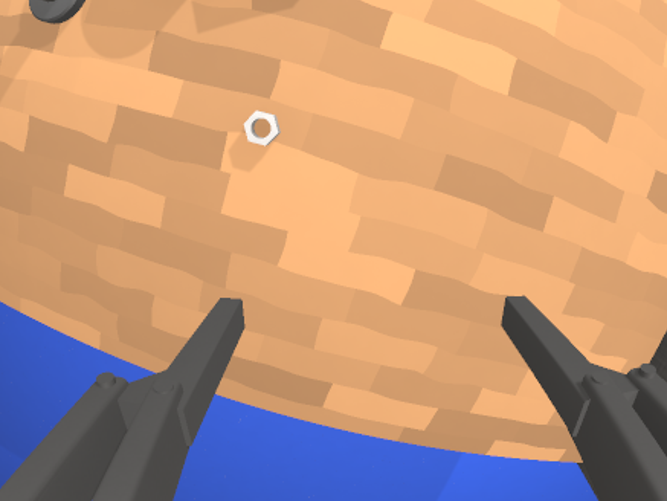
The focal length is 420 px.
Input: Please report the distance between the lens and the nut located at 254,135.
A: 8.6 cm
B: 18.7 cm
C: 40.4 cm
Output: C
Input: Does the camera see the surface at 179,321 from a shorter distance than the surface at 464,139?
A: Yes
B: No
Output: B
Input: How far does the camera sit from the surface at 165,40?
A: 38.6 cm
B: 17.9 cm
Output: A
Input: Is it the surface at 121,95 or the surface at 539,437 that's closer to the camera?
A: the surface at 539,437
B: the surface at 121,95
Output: B
